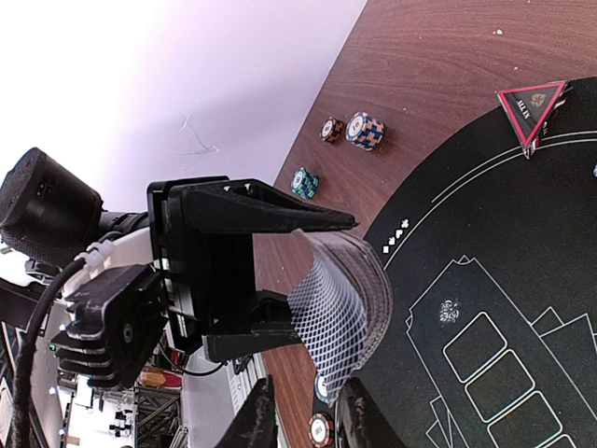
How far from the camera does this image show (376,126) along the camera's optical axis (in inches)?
14.10

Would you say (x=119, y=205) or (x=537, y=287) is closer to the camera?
(x=537, y=287)

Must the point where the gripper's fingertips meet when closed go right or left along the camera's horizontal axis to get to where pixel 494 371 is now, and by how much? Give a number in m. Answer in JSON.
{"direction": "right", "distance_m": 0.127}

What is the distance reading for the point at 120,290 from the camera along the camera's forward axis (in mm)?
95

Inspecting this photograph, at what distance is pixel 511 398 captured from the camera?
0.152 meters

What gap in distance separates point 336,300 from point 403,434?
183 millimetres

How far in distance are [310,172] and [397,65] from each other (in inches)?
8.55

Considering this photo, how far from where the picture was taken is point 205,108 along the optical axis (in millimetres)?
576

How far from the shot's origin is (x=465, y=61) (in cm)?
26.8

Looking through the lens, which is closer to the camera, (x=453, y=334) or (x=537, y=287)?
(x=537, y=287)

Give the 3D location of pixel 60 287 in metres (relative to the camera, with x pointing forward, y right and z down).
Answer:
(0.090, -0.088, 0.024)

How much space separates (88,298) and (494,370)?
0.752ft

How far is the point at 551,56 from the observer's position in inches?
7.02

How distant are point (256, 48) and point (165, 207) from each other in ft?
1.625

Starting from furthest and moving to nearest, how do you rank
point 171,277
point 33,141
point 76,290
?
1. point 33,141
2. point 171,277
3. point 76,290

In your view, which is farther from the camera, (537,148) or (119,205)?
(119,205)

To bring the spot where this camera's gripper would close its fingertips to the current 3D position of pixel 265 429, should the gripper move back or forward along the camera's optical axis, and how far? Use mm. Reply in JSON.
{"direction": "back", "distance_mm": 25}

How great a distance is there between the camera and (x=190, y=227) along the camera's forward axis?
0.144 metres

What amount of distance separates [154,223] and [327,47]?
538mm

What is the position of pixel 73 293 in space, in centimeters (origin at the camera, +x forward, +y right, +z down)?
(9.3, -8.4, 2.6)

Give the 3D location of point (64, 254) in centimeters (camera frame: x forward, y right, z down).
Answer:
(16.0, -15.0, 2.1)

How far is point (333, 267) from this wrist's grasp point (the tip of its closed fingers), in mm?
46

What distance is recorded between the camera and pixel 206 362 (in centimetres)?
71.2

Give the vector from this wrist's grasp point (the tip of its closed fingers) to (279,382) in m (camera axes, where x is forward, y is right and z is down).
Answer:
(0.316, -0.035, 0.173)

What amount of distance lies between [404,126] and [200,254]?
26.9 cm

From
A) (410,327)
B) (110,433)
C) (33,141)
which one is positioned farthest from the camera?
(110,433)

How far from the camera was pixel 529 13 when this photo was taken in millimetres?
199
